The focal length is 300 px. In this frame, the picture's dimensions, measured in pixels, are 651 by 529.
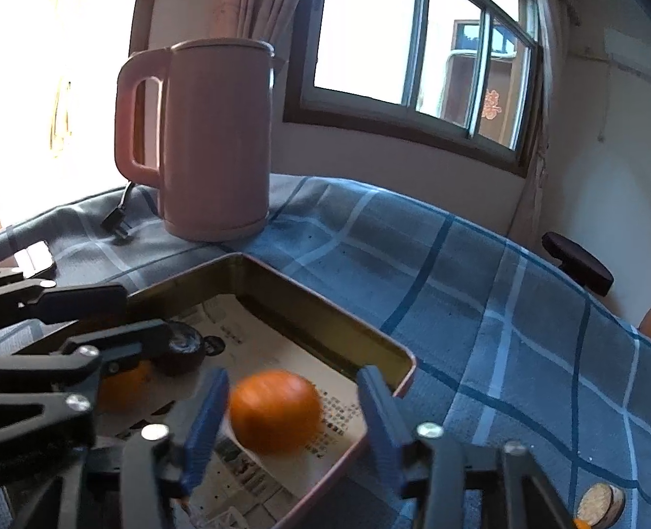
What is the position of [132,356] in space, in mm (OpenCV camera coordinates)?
(-76, 35, 97)

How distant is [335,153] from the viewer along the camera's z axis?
1174mm

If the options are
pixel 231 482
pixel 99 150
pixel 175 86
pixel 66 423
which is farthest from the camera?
pixel 99 150

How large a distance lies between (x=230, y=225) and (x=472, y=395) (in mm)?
290

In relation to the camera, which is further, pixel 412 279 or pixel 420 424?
pixel 412 279

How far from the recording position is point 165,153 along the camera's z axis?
0.943 feet

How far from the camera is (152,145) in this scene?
843mm

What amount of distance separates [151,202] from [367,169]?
1.060 m

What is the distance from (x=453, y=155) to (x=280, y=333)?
5.233 feet

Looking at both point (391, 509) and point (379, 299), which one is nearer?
point (391, 509)

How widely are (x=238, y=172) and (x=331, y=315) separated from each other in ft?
0.674

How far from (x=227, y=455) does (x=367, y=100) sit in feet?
4.418

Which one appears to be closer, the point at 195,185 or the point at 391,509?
the point at 391,509

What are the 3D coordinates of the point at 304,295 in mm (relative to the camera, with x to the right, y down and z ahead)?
(-14, 20, 193)

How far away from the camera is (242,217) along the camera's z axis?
332 mm

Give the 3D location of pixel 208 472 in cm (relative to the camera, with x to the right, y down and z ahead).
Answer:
(-5.5, 10.2, 11.4)

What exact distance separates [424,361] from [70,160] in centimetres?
125.5

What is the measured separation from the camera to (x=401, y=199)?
375 millimetres

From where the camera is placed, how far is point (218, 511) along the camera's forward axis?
9.7 cm

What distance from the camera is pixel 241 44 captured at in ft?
0.775

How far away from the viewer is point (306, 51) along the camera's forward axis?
89.5cm

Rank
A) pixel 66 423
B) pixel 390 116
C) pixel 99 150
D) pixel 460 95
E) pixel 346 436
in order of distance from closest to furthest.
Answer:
pixel 66 423
pixel 346 436
pixel 99 150
pixel 390 116
pixel 460 95

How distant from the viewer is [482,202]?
178.0 centimetres
